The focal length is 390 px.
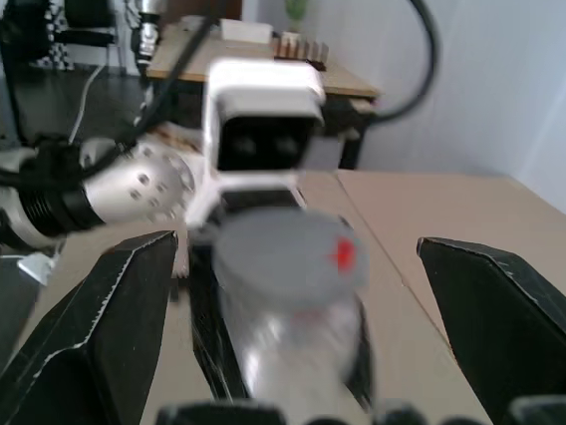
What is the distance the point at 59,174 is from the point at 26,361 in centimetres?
21.6

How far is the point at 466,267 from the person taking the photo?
84 mm

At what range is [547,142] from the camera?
75.5 cm

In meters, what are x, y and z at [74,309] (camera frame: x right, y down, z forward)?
(-0.034, 0.016, 0.062)

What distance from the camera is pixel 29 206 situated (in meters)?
0.242

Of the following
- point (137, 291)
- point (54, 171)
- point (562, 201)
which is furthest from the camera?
point (562, 201)

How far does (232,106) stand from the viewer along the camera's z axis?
5.70 inches

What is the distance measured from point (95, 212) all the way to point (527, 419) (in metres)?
0.252

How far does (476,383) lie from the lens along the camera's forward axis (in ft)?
0.266

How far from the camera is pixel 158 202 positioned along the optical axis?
0.248m

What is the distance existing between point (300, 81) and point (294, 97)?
10mm

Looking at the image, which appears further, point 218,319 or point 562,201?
point 562,201

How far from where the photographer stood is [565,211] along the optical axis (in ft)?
2.393

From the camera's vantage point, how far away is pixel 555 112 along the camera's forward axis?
742 mm

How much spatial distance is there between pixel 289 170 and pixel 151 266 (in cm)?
10.2

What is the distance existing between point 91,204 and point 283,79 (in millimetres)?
157

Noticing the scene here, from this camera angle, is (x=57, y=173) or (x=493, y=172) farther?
(x=493, y=172)

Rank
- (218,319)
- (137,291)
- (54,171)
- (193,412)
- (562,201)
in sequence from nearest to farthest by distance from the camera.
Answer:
1. (193,412)
2. (137,291)
3. (218,319)
4. (54,171)
5. (562,201)

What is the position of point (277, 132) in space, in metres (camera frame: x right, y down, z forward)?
(-0.002, -0.032, 0.156)

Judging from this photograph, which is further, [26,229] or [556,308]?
[26,229]

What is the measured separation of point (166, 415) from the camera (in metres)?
0.049

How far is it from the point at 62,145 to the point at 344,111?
18.9 centimetres

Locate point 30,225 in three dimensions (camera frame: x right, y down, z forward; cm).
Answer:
(-16.4, 0.9, 24.8)
